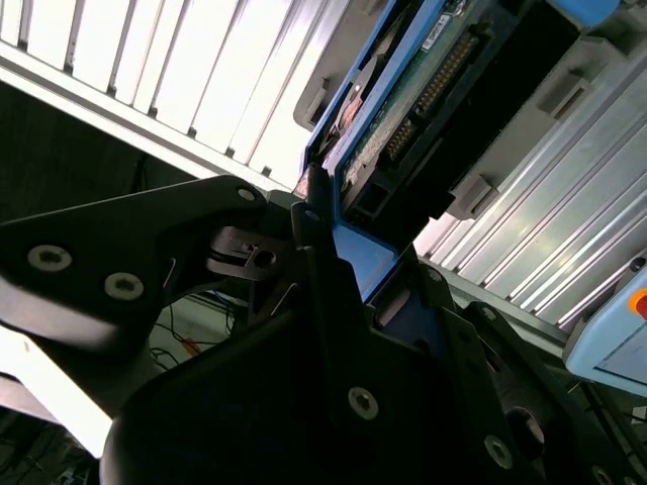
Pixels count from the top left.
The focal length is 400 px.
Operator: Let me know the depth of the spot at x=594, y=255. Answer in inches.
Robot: 17.1
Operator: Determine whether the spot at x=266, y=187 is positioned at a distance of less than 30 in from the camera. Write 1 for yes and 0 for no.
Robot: 1
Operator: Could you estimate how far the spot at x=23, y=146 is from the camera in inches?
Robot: 49.4
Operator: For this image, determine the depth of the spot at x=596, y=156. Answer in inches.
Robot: 14.8
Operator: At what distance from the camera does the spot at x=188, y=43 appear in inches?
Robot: 13.5
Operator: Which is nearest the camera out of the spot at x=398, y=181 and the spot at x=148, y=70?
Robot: spot at x=398, y=181
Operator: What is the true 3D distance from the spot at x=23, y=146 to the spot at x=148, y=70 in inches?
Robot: 47.6
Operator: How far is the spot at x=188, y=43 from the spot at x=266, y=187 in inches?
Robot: 5.7
